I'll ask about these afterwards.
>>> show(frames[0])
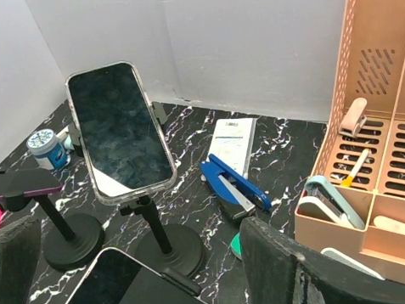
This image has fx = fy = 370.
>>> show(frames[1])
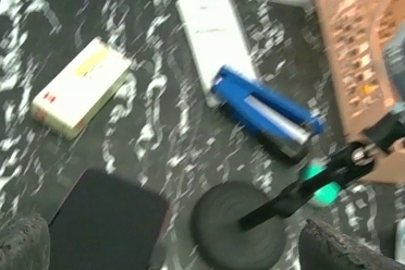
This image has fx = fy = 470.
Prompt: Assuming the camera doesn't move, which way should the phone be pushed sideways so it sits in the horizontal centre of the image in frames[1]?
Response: right

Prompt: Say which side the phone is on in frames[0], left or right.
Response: left

